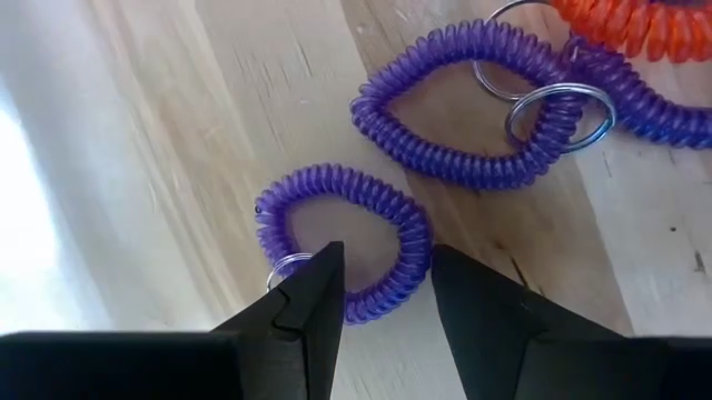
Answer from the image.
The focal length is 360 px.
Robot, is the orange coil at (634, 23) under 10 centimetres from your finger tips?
yes
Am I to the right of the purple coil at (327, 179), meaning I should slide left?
yes
